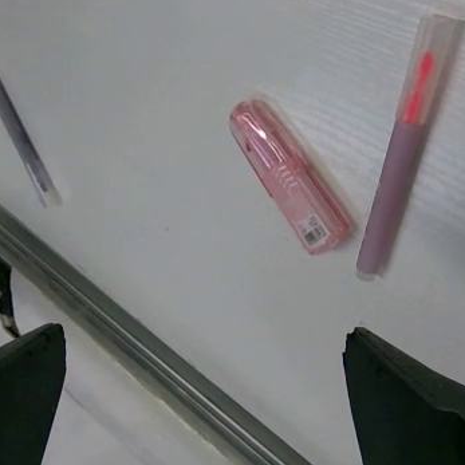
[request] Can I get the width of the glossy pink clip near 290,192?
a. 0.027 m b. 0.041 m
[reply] a
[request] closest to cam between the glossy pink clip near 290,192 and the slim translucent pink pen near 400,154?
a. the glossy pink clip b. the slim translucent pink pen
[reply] b
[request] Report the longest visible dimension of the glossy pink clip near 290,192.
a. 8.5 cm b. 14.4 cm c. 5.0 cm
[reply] a
